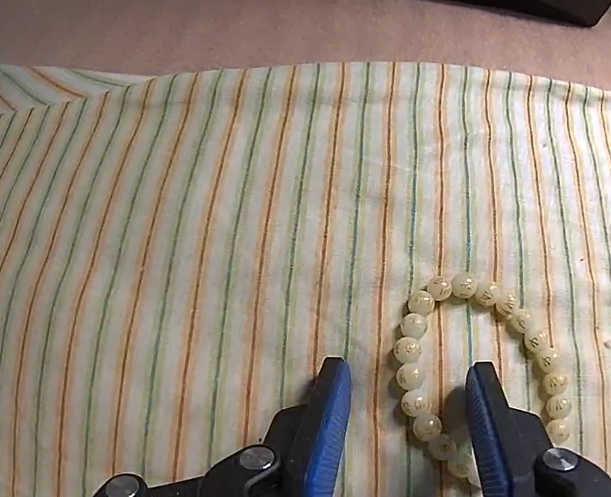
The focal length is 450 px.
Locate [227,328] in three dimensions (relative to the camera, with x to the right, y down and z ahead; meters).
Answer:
(-0.022, 0.021, 0.122)

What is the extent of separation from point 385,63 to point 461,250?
0.264 feet

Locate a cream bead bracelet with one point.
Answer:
[409,375]

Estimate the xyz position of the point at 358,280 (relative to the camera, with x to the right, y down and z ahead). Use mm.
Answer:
(15, 9, 128)

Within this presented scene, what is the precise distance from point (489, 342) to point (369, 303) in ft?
0.12

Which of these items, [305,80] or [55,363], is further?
[305,80]

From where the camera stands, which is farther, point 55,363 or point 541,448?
point 55,363

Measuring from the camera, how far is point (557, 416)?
0.355 feet

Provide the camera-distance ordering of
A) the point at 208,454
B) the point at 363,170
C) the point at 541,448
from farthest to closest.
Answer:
the point at 363,170 → the point at 208,454 → the point at 541,448

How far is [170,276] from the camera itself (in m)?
0.13

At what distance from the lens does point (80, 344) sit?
0.12 m

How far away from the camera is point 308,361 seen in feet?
0.39

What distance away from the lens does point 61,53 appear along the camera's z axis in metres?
0.17

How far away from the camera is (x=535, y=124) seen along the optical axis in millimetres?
152

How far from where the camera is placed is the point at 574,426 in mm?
107

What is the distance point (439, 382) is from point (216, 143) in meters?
0.10

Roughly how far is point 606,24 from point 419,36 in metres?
0.13

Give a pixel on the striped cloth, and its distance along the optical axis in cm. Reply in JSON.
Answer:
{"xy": [109, 274], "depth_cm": 12.8}

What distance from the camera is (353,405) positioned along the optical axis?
0.372ft
